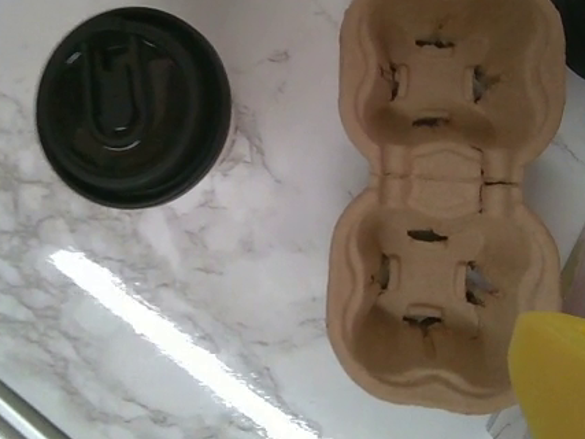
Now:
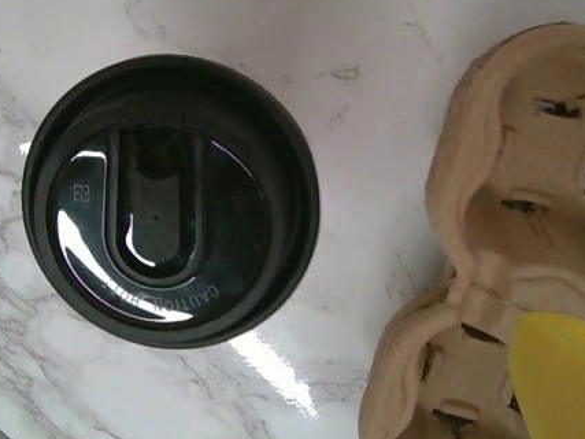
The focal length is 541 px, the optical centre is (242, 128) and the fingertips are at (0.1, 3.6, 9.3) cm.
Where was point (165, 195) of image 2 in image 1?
[119, 80]
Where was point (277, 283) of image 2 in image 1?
[202, 136]
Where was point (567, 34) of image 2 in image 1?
out of view
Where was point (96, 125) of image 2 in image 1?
[72, 43]
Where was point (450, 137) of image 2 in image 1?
[341, 63]
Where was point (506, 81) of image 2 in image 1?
[368, 15]
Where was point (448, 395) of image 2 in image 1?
[412, 299]
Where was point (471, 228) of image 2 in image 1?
[373, 127]
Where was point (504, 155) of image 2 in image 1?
[402, 85]
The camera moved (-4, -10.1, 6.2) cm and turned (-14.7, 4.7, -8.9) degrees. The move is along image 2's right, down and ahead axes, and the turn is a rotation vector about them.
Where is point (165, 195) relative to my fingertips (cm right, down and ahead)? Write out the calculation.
Same point in image 1: (119, 80)
Lens distortion: small
Corrected for the turn = (119, 80) rotated by (14.7, -4.7, 8.9) degrees = (83, -93)
Parallax in y = -93 - 195 = -288 px
Pixels from centre = -93 - 128 = -221 px
Depth = (focal length · move down - pixels from centre · move ahead) / parallax = (541 · (-10.1) - (-221) · 6.2) / (-288) = (-5464.1 - (-1370.2)) / (-288) = -4093.9 / (-288) = 14.2 cm
Right of the camera = (x - centre x) · depth / focal length = (165 - 242) · 14.2 / 541 = -2.0 cm
Down from the camera = (y - centre y) · depth / focal length = (195 - 128) · 14.2 / 541 = 1.8 cm
From the fingertips = (right, down, depth) - fingertips = (-2.0, 1.8, 14.2) - (0.1, 3.6, 9.3) = (-2.1, -1.8, 4.9) cm
Would the fingertips close on that exact spot? no
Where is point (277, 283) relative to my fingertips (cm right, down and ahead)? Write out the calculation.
Same point in image 1: (202, 136)
Lens distortion: small
Corrected for the turn = (202, 136) rotated by (14.7, -4.7, 8.9) degrees = (165, -16)
Parallax in y = -16 - 283 = -299 px
Pixels from centre = -16 - 128 = -144 px
Depth = (focal length · move down - pixels from centre · move ahead) / parallax = (541 · (-10.1) - (-144) · 6.2) / (-299) = (-5464.1 - (-892.8)) / (-299) = -4571.3 / (-299) = 15.3 cm
Right of the camera = (x - centre x) · depth / focal length = (277 - 242) · 15.3 / 541 = 1.0 cm
Down from the camera = (y - centre y) · depth / focal length = (283 - 128) · 15.3 / 541 = 4.4 cm
From the fingertips = (right, down, depth) - fingertips = (1.0, 4.4, 15.3) - (0.1, 3.6, 9.3) = (0.9, 0.8, 6.0) cm
Would the fingertips close on that exact spot? no
